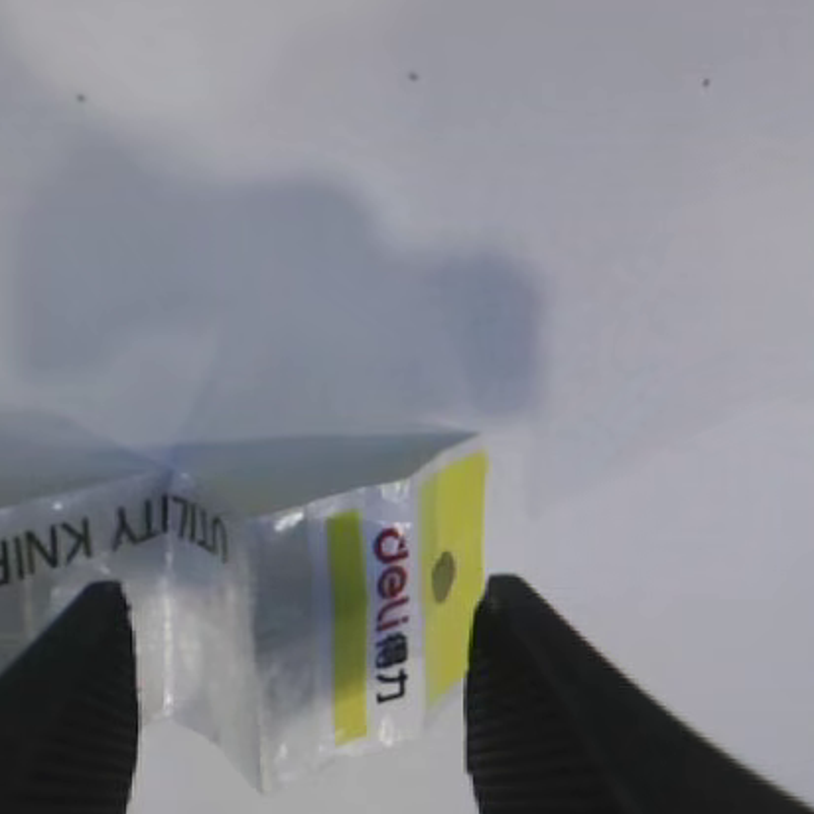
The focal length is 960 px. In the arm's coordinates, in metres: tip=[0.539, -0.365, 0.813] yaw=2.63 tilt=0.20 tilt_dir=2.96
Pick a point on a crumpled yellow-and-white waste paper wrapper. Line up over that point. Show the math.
Crumpled yellow-and-white waste paper wrapper: pixel (267, 600)
Where the gripper would land: (295, 602)
Offset right in the picture: about -0.004 m
Offset up in the picture: about 0.000 m
Picture right, in the arm's axes = (cos(yaw), sin(yaw)) = (cos(2.63), sin(2.63)) = (-0.872, 0.490)
Picture up, in the arm's axes = (-sin(yaw), cos(yaw)) = (-0.490, -0.872)
Move = offset right * picture right + offset up * picture up = -0.004 * (-0.872, 0.490) + 0.000 * (-0.490, -0.872) = (0.003, -0.002) m
New position = tip + move = (0.539, -0.365) + (0.003, -0.002) = (0.542, -0.367) m
Length of the move = sqrt(0.003^2 + (-0.002)^2) = 0.004 m
Lined up to begin with (within 0.02 m)? 0.004 < 0.02, so yes
